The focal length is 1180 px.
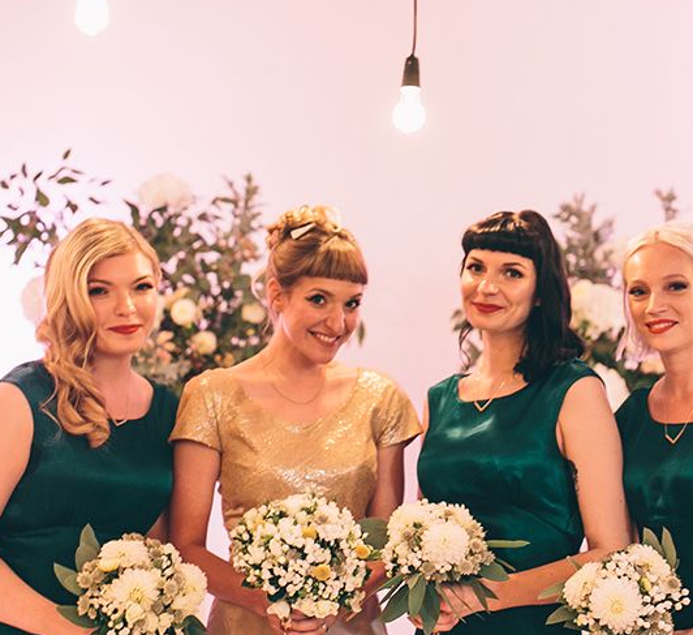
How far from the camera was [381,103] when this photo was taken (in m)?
5.81

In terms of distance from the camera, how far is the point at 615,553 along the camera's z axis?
2732mm

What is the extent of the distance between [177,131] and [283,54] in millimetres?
650

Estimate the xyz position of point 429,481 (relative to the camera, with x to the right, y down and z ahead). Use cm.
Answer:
(23, 46, 330)

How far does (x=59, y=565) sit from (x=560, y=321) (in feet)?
4.85

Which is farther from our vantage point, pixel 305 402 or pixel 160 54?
pixel 160 54

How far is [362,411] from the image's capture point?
339 centimetres

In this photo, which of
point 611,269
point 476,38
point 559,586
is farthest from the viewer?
point 476,38

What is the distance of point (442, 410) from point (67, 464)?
1.09 metres

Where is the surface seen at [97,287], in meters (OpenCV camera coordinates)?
(-0.66, -0.08, 3.11)

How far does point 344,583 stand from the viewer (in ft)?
9.40

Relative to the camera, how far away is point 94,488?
2.96m

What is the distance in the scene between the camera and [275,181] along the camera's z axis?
229 inches

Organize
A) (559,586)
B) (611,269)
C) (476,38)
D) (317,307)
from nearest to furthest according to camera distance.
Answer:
1. (559,586)
2. (317,307)
3. (611,269)
4. (476,38)

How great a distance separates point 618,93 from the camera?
5.67 meters

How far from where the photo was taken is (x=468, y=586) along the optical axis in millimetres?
2881

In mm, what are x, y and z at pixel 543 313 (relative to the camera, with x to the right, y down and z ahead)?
(550, -11, 3298)

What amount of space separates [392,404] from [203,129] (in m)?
2.85

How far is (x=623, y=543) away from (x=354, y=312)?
3.19ft

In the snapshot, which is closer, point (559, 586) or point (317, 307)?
point (559, 586)

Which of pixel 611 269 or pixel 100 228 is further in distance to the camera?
pixel 611 269

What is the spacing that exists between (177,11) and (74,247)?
3.15 m

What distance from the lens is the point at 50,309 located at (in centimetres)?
306
